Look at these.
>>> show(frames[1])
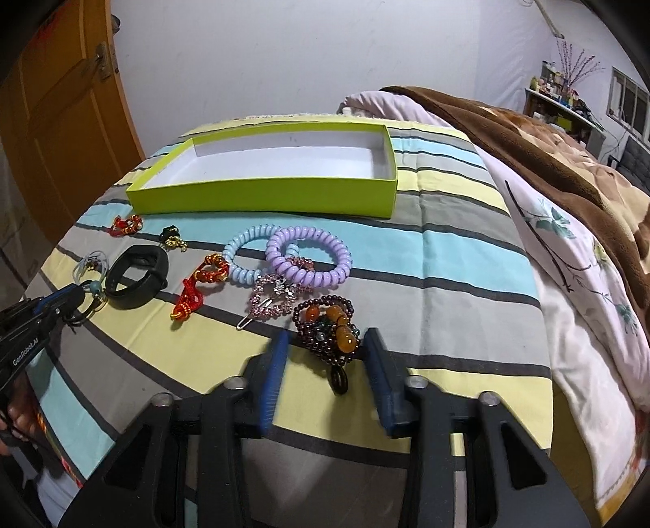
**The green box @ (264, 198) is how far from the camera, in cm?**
19.0cm

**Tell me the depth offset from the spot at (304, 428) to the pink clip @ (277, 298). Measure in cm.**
4.8cm

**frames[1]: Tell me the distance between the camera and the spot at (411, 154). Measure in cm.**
26.6cm

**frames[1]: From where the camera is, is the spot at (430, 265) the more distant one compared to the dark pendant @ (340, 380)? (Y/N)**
Y

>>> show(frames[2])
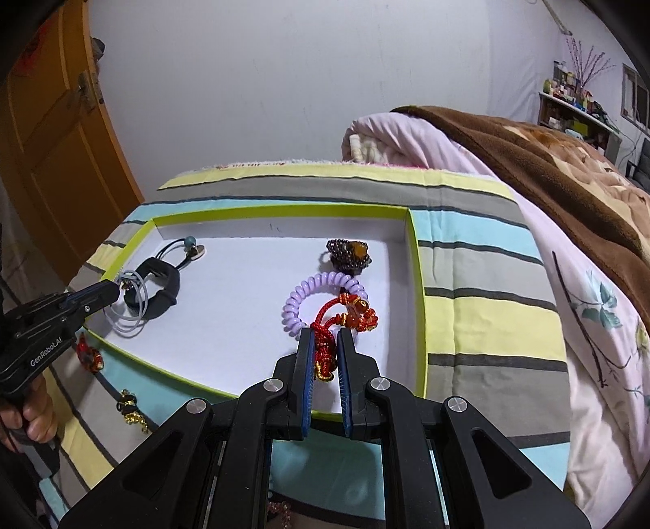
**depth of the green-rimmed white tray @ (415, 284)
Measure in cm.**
14.3cm

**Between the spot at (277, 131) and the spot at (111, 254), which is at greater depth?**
the spot at (277, 131)

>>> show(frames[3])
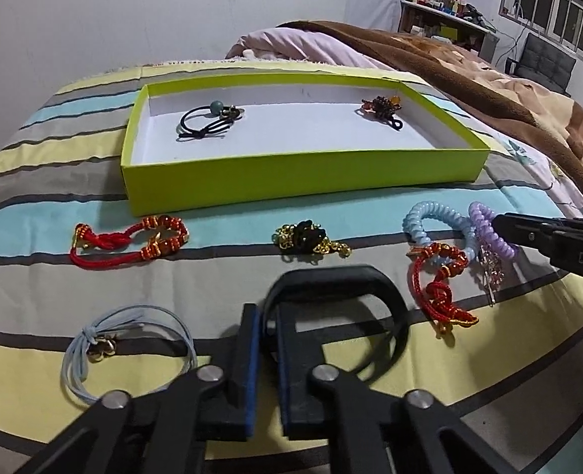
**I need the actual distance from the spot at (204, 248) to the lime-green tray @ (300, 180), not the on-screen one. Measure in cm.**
6.8cm

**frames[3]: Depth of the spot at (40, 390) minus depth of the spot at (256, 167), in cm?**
-7.5cm

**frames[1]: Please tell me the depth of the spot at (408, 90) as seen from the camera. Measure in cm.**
52.6cm

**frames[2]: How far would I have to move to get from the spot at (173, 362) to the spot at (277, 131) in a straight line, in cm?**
118.7cm

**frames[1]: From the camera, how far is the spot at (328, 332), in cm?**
11.4cm

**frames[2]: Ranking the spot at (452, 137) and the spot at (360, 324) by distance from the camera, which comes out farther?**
the spot at (452, 137)

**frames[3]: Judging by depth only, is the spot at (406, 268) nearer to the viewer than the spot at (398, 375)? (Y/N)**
N

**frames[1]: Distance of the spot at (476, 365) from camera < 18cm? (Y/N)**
Y

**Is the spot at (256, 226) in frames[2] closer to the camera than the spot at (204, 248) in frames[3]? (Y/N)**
N

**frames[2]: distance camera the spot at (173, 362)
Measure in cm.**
14.8cm

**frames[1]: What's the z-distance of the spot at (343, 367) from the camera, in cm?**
11.8cm

